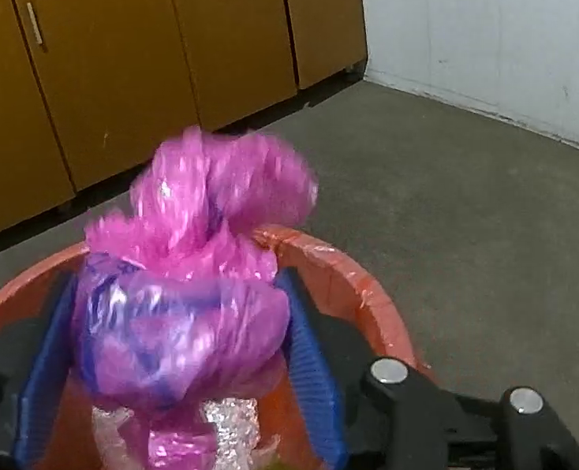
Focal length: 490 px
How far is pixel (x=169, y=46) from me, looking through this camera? Around 119.1cm
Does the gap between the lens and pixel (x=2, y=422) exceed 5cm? Yep
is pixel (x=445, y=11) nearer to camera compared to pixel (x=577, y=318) Nope
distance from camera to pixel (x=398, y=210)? Around 113.4cm
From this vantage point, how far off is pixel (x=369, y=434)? Around 7.8cm
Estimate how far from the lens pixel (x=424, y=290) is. Around 92.9cm
